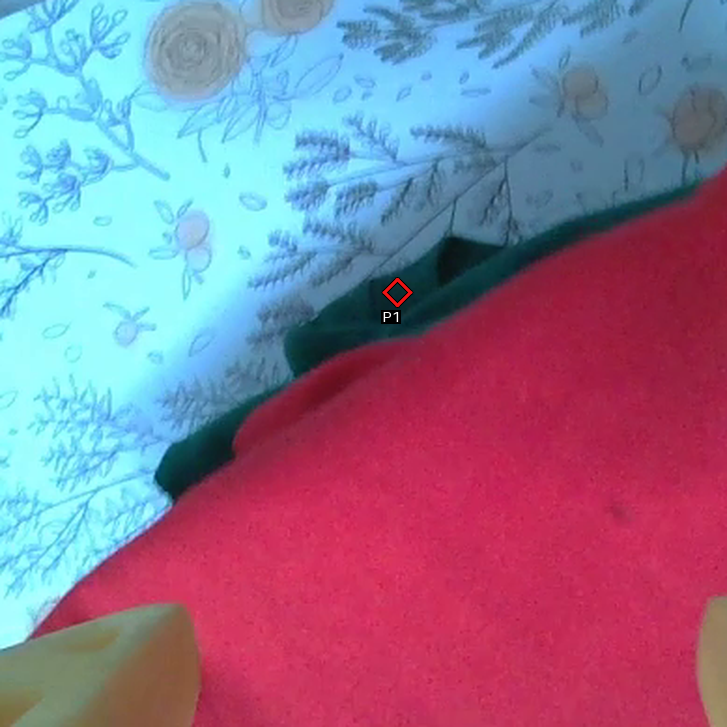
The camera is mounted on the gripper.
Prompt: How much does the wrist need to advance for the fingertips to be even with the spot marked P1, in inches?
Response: 5.5 inches

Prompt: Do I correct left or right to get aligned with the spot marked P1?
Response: left

